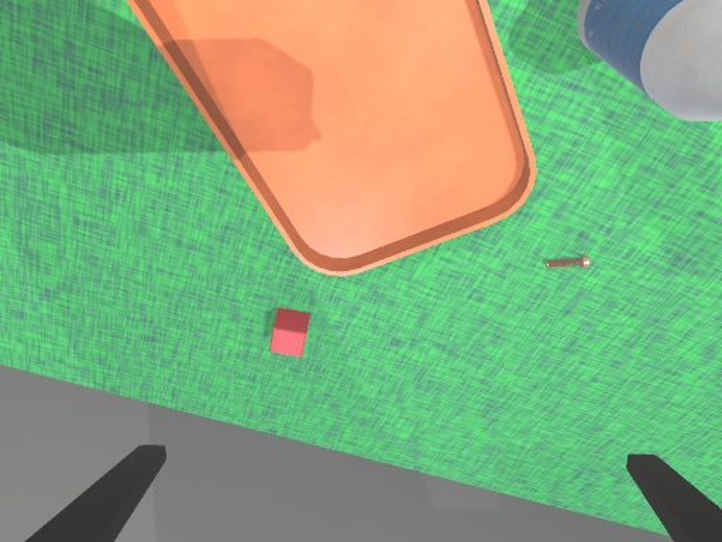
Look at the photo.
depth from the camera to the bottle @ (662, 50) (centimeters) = 21.8
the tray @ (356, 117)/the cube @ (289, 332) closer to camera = tray
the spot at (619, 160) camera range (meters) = 0.364
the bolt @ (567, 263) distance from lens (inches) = 16.1
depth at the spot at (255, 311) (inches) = 18.0
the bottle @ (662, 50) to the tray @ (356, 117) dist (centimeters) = 18.4
